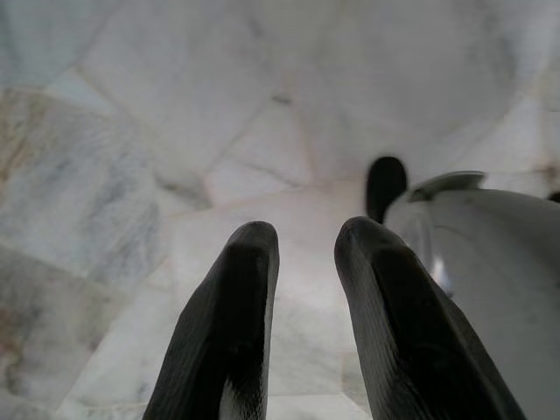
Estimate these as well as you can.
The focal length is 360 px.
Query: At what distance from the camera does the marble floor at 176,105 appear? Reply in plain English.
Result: Roughly 66 cm.
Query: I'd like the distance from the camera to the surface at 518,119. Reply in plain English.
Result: 60 cm or so.
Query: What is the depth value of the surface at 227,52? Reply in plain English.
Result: Around 63 cm.
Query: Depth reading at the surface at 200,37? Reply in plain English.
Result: Close to 63 cm.
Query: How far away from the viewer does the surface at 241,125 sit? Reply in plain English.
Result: It's roughly 65 cm from the lens.
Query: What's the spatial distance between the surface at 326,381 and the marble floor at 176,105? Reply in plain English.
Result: Somewhere around 60 cm.
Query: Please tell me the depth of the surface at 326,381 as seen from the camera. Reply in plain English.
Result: About 69 cm from the camera.
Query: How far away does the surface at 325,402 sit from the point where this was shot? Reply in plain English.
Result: Estimated at 70 cm.
